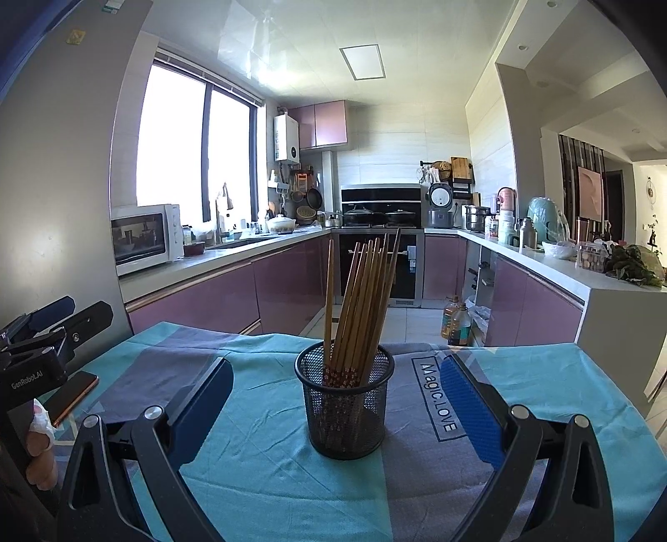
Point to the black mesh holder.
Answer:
(345, 405)

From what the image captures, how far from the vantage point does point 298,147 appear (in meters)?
2.42

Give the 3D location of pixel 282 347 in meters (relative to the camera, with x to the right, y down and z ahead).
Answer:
(-0.084, 0.094, 0.388)

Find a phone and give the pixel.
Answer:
(73,394)

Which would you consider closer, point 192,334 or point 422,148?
point 192,334

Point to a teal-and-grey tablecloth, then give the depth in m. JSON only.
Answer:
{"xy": [259, 459], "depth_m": 0.194}

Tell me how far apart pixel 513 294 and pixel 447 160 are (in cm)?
204.7

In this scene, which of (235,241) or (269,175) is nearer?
(235,241)

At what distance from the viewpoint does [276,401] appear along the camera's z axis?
0.28m

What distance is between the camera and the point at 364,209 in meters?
2.46

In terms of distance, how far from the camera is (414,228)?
2189 millimetres

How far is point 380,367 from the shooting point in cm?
21.9

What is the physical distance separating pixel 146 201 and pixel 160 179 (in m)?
0.18

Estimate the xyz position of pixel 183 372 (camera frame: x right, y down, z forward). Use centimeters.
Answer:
(-22.5, 12.6, 31.6)

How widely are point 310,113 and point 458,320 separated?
2497mm

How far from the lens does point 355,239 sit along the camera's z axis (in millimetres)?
2356

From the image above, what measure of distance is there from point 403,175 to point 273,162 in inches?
53.95

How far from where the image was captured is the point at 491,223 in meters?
1.52

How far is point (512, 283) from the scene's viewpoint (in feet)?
3.01
